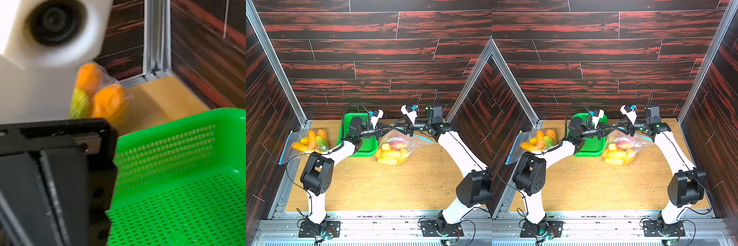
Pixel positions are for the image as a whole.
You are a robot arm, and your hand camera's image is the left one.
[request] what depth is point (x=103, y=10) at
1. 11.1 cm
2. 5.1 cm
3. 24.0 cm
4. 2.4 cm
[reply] 1.
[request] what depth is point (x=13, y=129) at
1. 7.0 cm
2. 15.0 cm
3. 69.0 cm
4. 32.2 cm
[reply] 2.
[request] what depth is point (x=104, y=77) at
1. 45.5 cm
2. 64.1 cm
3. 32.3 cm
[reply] 2.
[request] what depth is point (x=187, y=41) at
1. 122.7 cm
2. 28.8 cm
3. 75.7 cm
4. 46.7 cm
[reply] 3.
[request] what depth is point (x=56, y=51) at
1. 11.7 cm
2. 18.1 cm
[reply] 1.
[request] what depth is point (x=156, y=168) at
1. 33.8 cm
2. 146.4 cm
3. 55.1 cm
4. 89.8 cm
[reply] 3.
